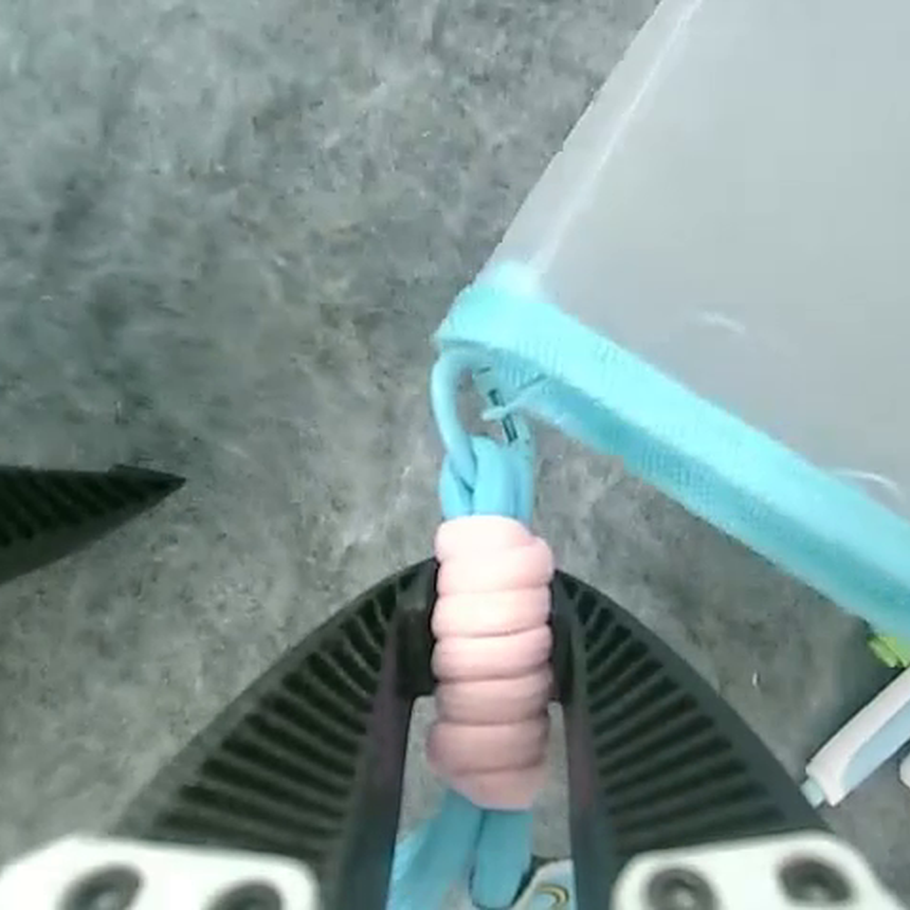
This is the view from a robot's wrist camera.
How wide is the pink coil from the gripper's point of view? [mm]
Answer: Probably around 16 millimetres.
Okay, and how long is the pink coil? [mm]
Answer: I'd say 40 millimetres.
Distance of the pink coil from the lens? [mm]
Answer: Approximately 115 millimetres.
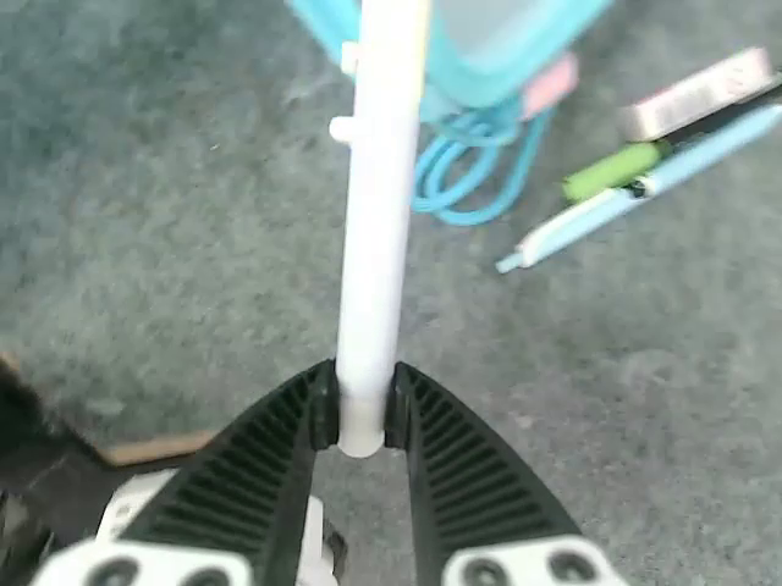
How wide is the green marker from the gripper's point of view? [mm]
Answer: Probably around 14 millimetres.
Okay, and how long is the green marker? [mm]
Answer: I'd say 48 millimetres.
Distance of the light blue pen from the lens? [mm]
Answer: Approximately 240 millimetres.
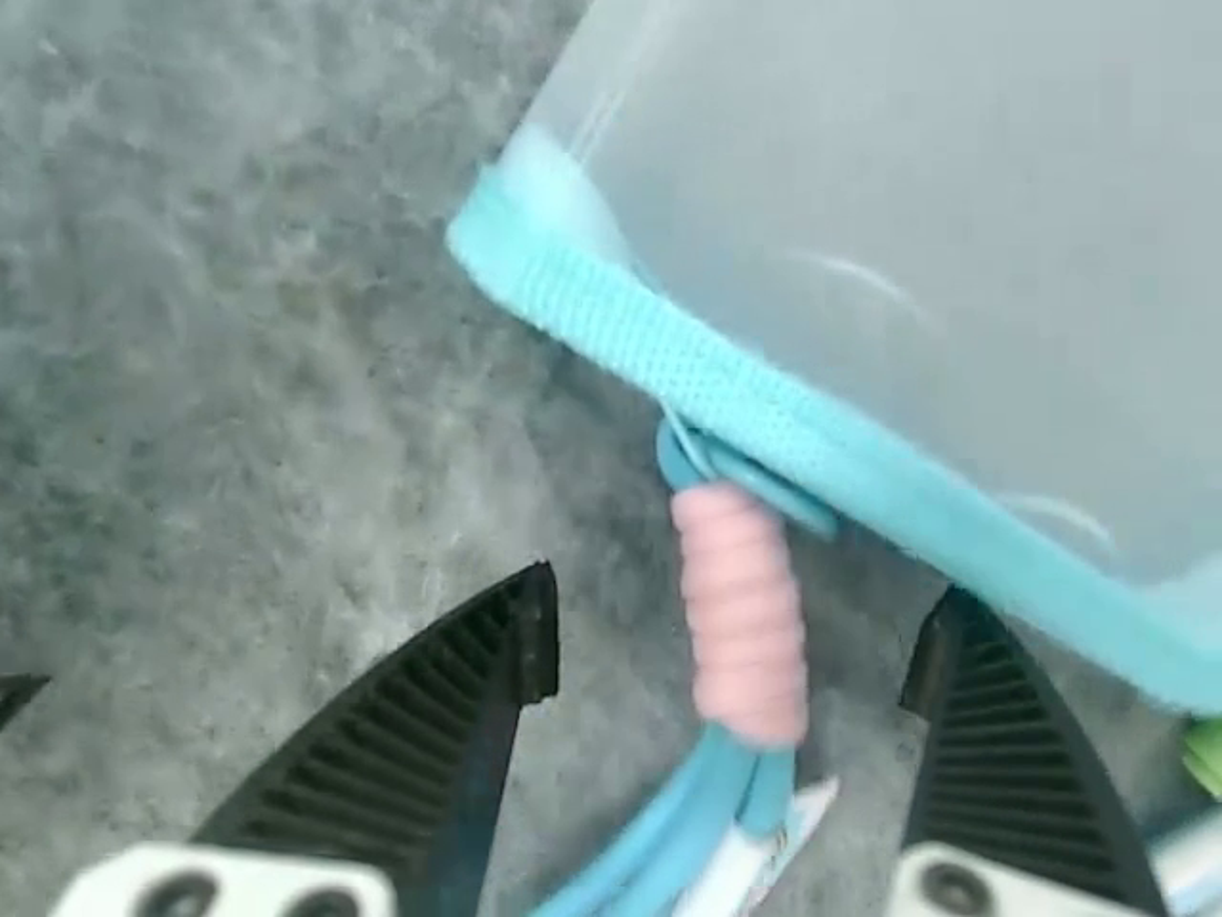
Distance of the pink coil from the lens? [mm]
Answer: Approximately 120 millimetres.
